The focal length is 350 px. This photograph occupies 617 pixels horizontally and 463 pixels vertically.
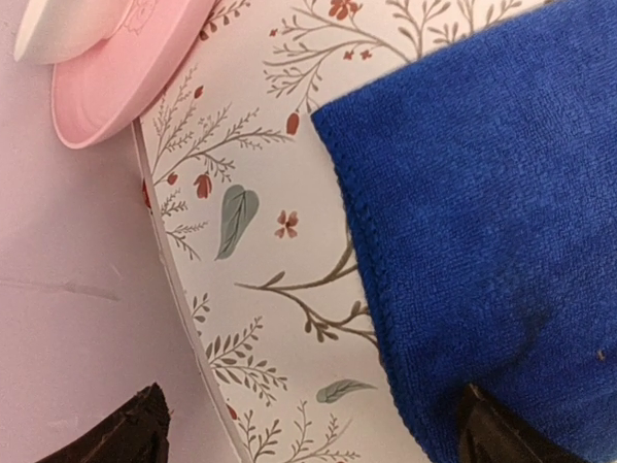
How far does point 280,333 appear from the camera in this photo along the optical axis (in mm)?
132

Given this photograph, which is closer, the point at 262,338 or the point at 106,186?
the point at 262,338

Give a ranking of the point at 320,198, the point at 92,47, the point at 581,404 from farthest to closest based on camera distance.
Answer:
the point at 92,47 > the point at 320,198 > the point at 581,404

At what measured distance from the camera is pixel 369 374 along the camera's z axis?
112mm

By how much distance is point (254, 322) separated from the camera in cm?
13.8

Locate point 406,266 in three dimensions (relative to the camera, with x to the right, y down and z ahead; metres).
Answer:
(0.029, 0.011, 0.103)

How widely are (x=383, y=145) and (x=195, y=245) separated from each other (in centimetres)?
9.7

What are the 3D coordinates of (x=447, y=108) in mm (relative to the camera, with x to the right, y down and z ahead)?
(41, -36, 95)

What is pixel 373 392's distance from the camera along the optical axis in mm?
112

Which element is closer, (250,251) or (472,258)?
(472,258)

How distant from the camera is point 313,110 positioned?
0.12 m

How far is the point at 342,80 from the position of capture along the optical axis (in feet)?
0.38

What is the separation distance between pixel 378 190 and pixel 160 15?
17.3cm

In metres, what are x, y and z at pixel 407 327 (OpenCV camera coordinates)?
(0.030, 0.029, 0.102)

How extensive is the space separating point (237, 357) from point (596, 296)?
136 millimetres

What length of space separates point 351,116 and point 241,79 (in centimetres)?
6.0

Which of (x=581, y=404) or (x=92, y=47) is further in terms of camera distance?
(x=92, y=47)

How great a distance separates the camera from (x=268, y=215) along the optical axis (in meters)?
0.13

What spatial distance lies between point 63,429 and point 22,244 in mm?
109

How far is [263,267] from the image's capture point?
0.444ft

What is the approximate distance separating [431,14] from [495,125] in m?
0.05

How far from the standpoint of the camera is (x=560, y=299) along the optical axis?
78 mm

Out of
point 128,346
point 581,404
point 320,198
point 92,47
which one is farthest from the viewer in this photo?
point 92,47
